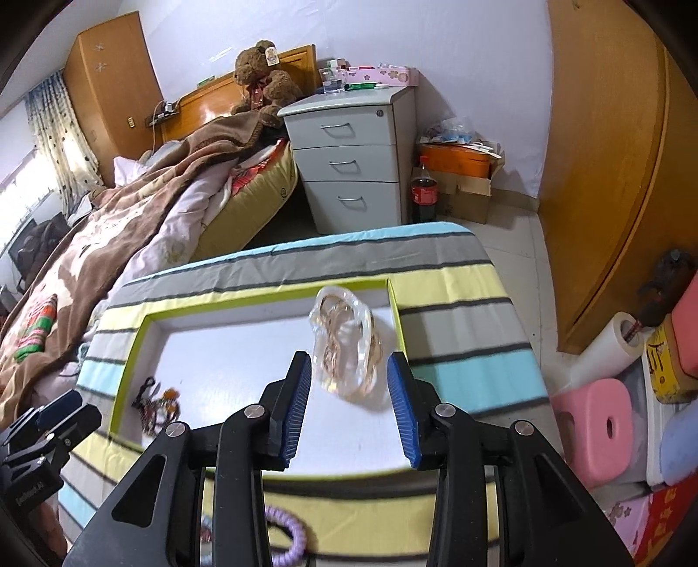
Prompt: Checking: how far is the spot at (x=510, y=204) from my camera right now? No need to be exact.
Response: It's 111 centimetres away.

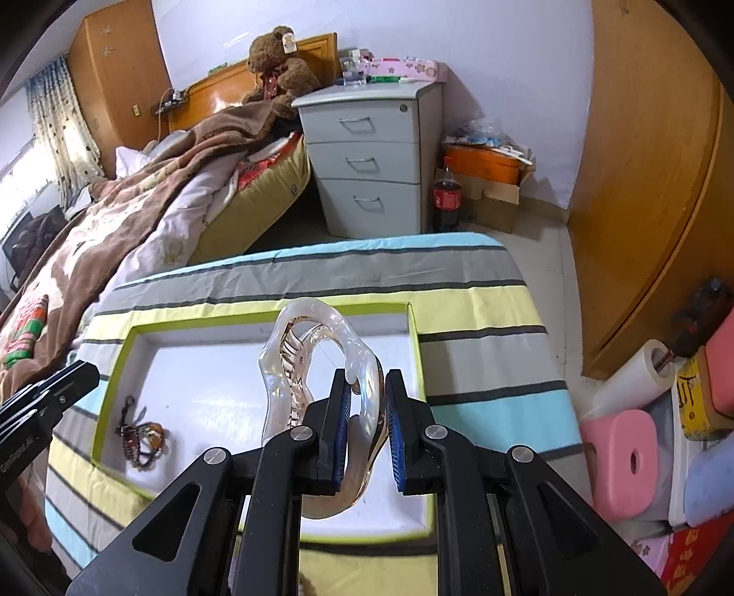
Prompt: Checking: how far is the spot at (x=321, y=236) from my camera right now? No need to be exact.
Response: It's 113 centimetres away.

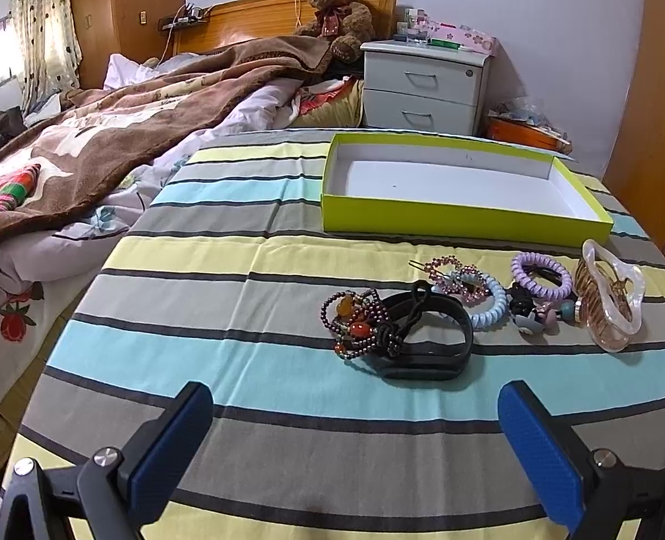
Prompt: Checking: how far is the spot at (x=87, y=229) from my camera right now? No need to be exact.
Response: It's 43 centimetres away.

